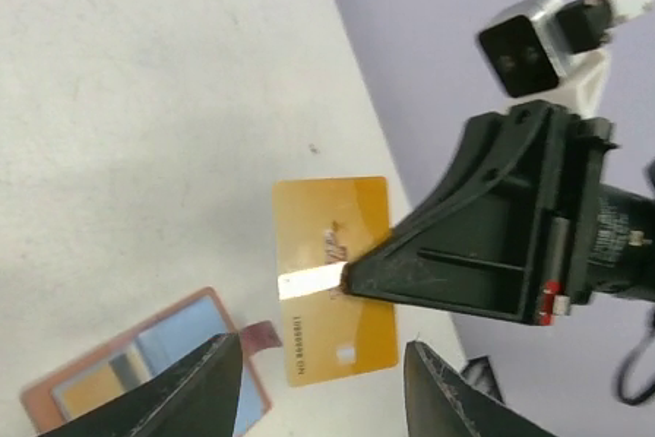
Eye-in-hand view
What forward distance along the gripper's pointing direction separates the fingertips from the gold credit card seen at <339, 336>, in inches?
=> Still 2 in.
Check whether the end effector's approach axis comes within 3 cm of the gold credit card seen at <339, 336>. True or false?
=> false
